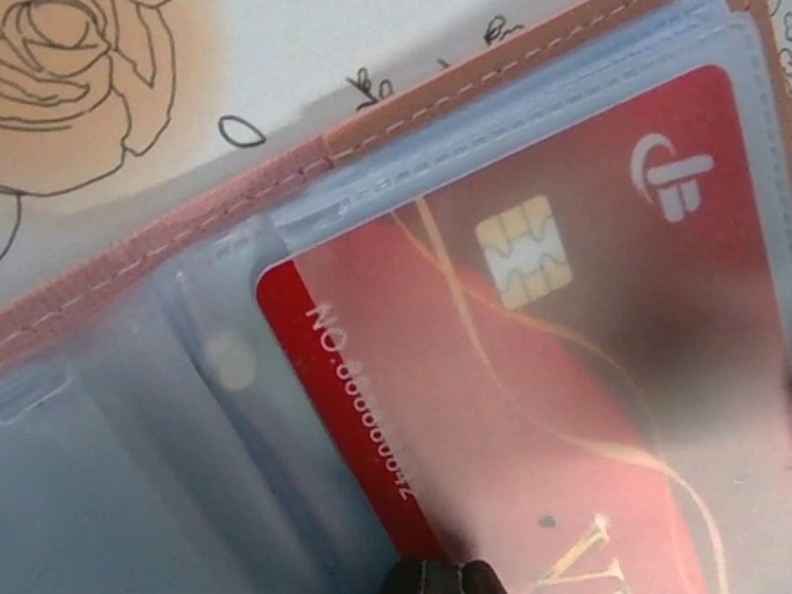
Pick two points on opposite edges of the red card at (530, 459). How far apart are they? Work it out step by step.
True size: about 5.5 cm
Edge pixels: (387, 527), (784, 340)
Apparent size = sqrt((784 - 387)^2 + (527 - 340)^2) = 439 px
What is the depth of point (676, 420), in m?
0.095
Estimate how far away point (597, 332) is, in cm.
8.7
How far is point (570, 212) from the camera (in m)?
0.082
